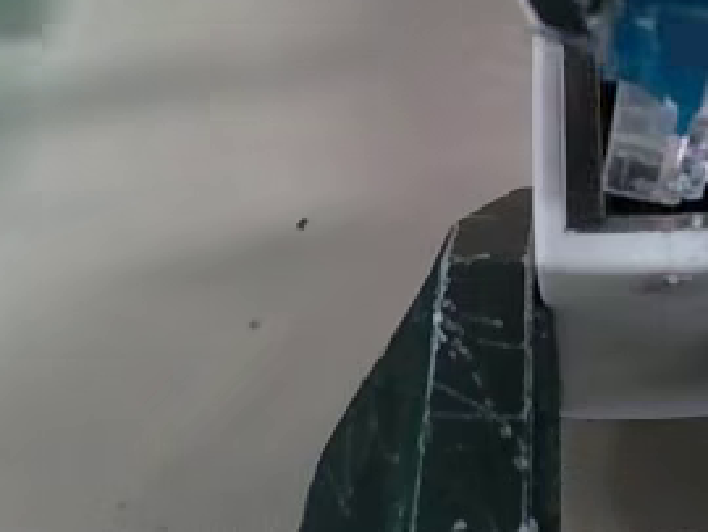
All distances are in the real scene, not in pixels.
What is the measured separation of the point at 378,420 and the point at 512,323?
0.43 inches

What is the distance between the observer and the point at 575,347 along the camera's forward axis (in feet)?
0.26

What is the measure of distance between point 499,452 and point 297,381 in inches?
1.67

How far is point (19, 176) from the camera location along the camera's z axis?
0.12 metres

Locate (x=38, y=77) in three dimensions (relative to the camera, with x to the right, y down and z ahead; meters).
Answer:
(-0.037, -0.023, 0.129)

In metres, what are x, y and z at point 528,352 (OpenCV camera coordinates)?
(0.011, 0.006, 0.068)

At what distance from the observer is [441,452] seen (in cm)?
6.5

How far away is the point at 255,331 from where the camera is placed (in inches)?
4.22

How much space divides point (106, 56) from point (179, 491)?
0.173 feet

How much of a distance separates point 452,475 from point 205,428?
0.05 meters

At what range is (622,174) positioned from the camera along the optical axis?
0.224 feet

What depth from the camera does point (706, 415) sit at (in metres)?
0.09

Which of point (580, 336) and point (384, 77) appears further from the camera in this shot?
point (384, 77)

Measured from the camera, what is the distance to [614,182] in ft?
0.23

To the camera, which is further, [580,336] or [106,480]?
[106,480]

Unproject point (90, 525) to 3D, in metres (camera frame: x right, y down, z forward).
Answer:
(-0.024, 0.024, 0.106)

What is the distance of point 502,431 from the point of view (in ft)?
0.21

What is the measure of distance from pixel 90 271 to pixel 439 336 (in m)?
0.06

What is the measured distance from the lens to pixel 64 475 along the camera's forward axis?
0.11 meters
